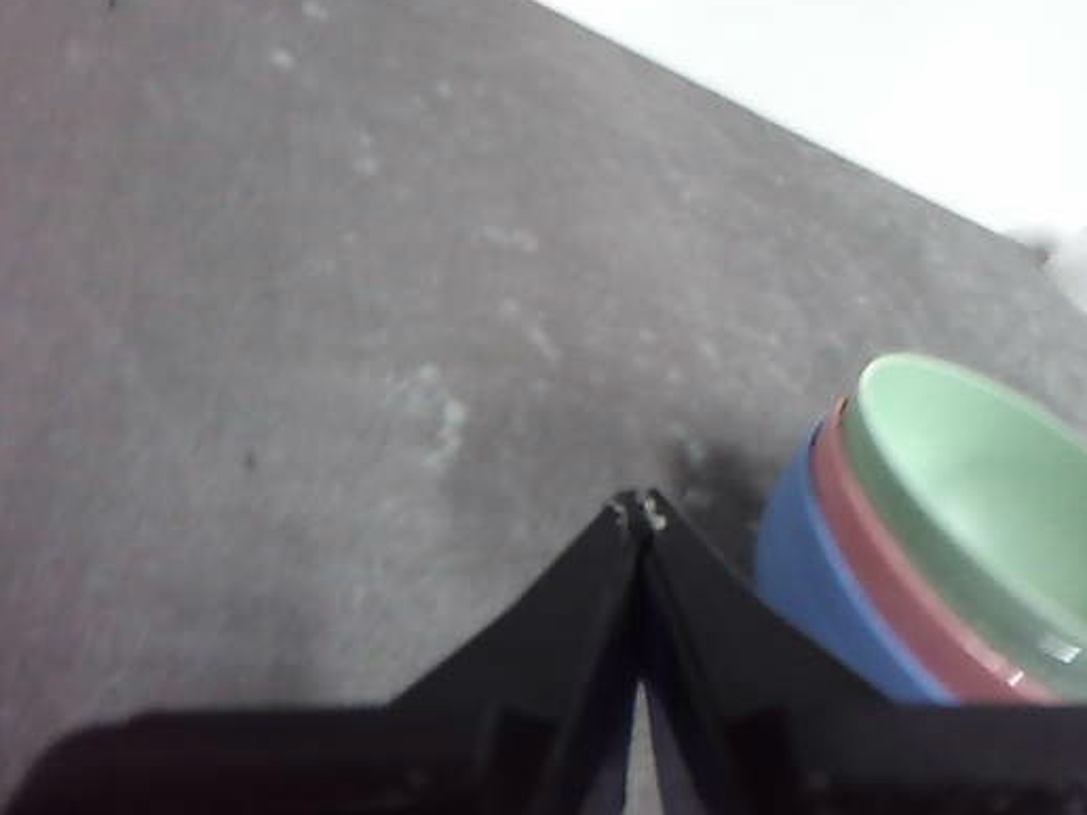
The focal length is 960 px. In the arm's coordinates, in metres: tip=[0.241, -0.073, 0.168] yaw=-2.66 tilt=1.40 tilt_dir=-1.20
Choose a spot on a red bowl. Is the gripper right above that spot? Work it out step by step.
Red bowl: pixel (948, 649)
Going straight down, the gripper lands: below the image
Gap right in the image ~ 0.150 m
Gap up in the image ~ 0.092 m
Image right, in the arm's axes = (cos(yaw), sin(yaw)) = (cos(-2.66), sin(-2.66)) = (-0.886, -0.463)
Image up, in the arm's axes = (-sin(yaw), cos(yaw)) = (0.463, -0.886)
Move = gap right * image right + gap up * image up = 0.150 * (-0.886, -0.463) + 0.092 * (0.463, -0.886) = (-0.090, -0.151) m
New position = tip + move = (0.241, -0.073) + (-0.090, -0.151) = (0.151, -0.224) m
Distance to move = sqrt((-0.090)**2 + (-0.151)**2) = 0.176 m
Lined up (within 0.02 m)? 0.176 >= 0.02, so no
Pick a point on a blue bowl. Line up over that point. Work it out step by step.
Blue bowl: pixel (803, 579)
Going straight down, the gripper lands: below the image
Gap right in the image ~ 0.125 m
Gap up in the image ~ 0.129 m
Image right, in the arm's axes = (cos(yaw), sin(yaw)) = (cos(-2.66), sin(-2.66)) = (-0.886, -0.463)
Image up, in the arm's axes = (-sin(yaw), cos(yaw)) = (0.463, -0.886)
Move = gap right * image right + gap up * image up = 0.125 * (-0.886, -0.463) + 0.129 * (0.463, -0.886) = (-0.051, -0.172) m
New position = tip + move = (0.241, -0.073) + (-0.051, -0.172) = (0.190, -0.245) m
Distance to move = sqrt((-0.051)**2 + (-0.172)**2) = 0.179 m
Lined up to begin with (within 0.02 m)? 0.179 >= 0.02, so no
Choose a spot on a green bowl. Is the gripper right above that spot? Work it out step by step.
Green bowl: pixel (1033, 537)
Going straight down, the gripper lands: below the image
Gap right in the image ~ 0.241 m
Gap up in the image ~ 0.196 m
Image right, in the arm's axes = (cos(yaw), sin(yaw)) = (cos(-2.66), sin(-2.66)) = (-0.886, -0.463)
Image up, in the arm's axes = (-sin(yaw), cos(yaw)) = (0.463, -0.886)
Move = gap right * image right + gap up * image up = 0.241 * (-0.886, -0.463) + 0.196 * (0.463, -0.886) = (-0.123, -0.285) m
New position = tip + move = (0.241, -0.073) + (-0.123, -0.285) = (0.118, -0.358) m
Distance to move = sqrt((-0.123)**2 + (-0.285)**2) = 0.310 m
Lined up (within 0.02 m)? 0.310 >= 0.02, so no
